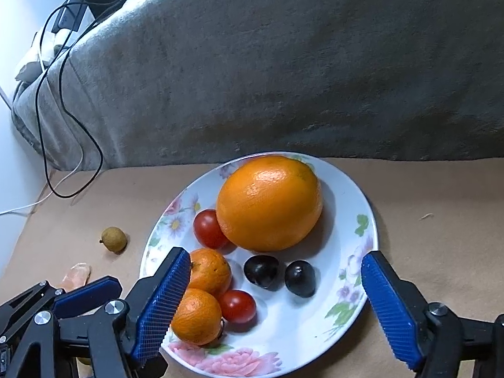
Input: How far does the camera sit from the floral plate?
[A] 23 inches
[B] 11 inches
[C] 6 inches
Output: C
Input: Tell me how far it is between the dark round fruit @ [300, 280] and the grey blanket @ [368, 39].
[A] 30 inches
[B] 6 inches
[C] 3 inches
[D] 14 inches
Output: B
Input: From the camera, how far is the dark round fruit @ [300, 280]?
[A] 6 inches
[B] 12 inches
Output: A
